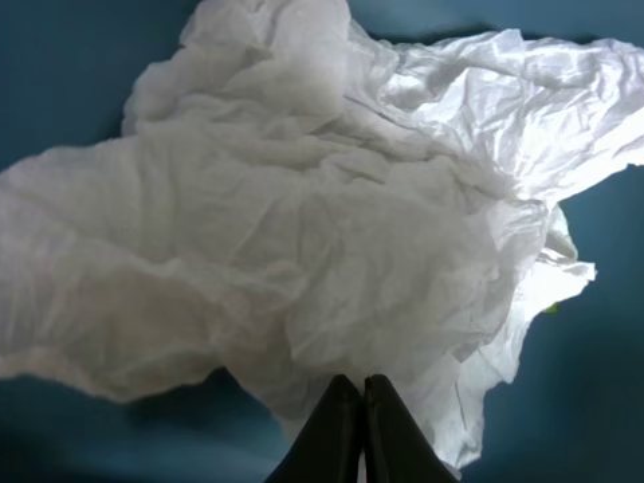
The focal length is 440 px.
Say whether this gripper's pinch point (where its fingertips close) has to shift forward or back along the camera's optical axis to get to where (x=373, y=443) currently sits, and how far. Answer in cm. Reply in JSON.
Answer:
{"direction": "back", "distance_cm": 2.8}

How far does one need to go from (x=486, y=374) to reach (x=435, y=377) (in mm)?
15

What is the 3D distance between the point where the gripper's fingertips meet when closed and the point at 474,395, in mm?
29

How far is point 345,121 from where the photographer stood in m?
0.10

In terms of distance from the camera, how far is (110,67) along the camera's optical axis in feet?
0.36

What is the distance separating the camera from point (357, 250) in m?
0.09

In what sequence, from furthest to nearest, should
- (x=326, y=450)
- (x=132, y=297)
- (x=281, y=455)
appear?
(x=281, y=455) → (x=132, y=297) → (x=326, y=450)

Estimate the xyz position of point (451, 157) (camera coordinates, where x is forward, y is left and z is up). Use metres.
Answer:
(0.101, -0.031, 0.020)

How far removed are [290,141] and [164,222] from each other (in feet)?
0.11

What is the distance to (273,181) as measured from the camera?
9.4cm

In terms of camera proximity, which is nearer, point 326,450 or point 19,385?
point 326,450

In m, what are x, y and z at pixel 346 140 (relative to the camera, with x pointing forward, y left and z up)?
(0.104, -0.006, 0.024)

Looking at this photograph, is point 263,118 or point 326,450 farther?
point 263,118

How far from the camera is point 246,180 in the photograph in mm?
94

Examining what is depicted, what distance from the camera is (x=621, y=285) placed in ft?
0.36

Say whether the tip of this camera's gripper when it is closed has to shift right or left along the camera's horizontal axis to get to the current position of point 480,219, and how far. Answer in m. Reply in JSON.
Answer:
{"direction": "right", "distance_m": 0.029}

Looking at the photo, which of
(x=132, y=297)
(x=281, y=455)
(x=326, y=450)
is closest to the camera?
(x=326, y=450)

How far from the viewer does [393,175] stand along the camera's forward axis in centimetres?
9.9

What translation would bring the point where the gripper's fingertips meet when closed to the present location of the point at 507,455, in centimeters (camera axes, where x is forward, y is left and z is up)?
(2.2, -4.5, -2.6)

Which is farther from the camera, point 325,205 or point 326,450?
point 325,205

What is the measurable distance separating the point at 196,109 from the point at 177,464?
0.09m

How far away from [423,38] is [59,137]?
0.09 m

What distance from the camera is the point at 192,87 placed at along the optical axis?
0.10 m

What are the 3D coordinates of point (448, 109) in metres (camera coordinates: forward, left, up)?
(0.104, -0.031, 0.032)

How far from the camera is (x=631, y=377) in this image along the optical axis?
0.11 meters

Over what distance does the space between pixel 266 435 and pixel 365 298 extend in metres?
0.05
